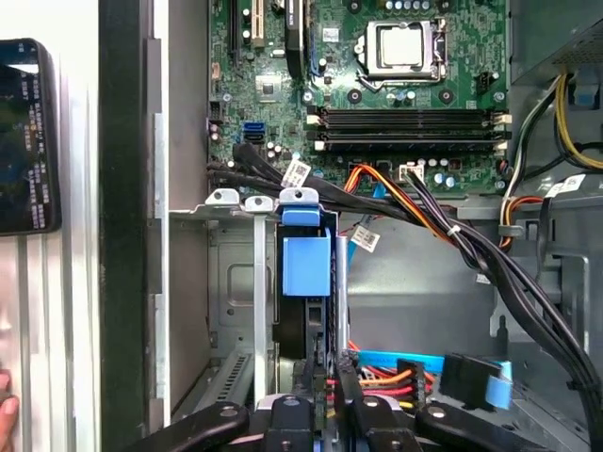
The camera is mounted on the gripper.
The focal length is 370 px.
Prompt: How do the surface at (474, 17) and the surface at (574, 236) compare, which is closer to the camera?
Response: The surface at (574, 236).

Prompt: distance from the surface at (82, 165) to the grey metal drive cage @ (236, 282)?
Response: 17.1cm.

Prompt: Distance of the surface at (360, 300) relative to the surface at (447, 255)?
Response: 8.5cm.

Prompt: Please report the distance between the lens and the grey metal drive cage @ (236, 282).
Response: 32.1cm.

